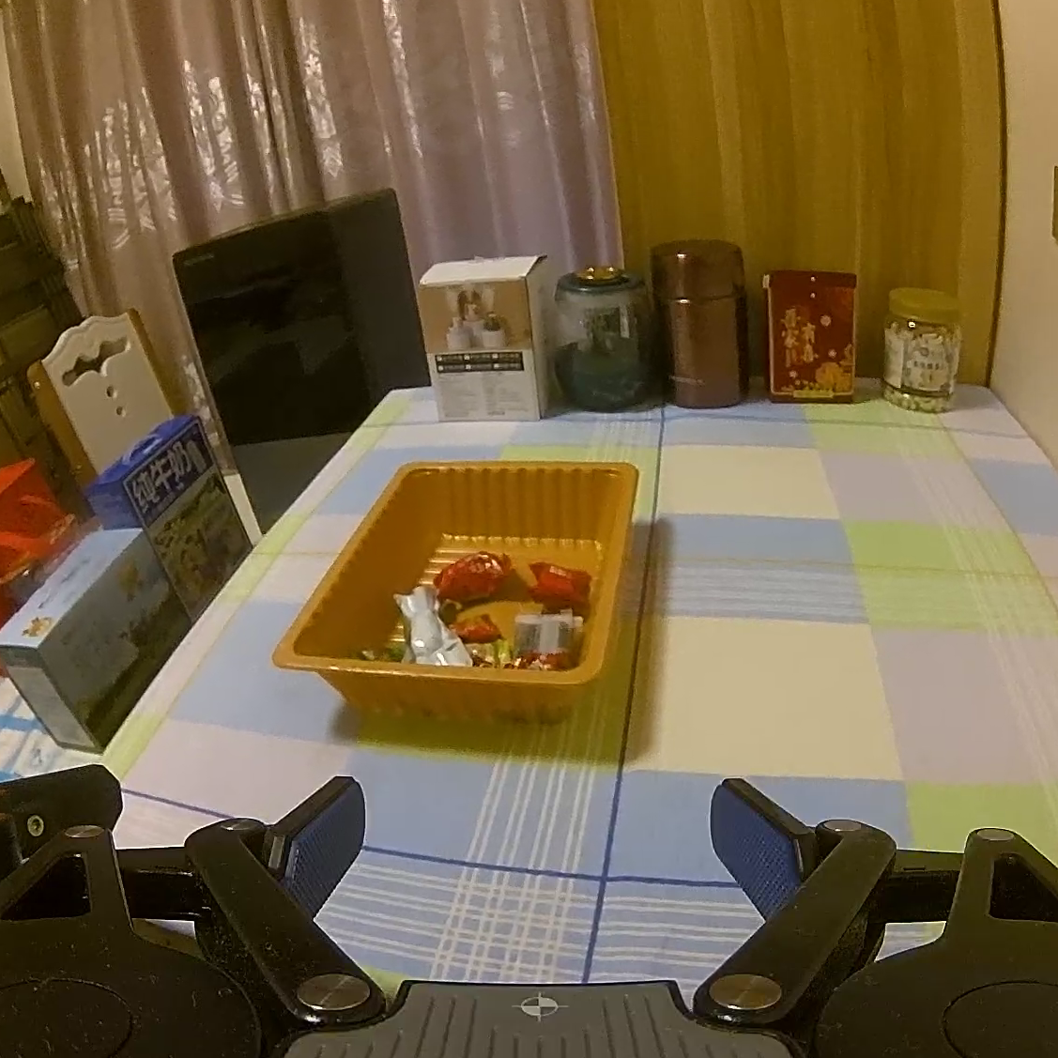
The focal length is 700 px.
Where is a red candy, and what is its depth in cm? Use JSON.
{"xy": [474, 575], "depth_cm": 55.5}
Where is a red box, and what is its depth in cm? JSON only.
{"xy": [5, 525], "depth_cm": 100.5}
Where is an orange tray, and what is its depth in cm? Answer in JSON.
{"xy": [433, 516], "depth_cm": 64.0}
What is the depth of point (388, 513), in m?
0.583
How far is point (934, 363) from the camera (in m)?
0.710
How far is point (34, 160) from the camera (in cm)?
149.6
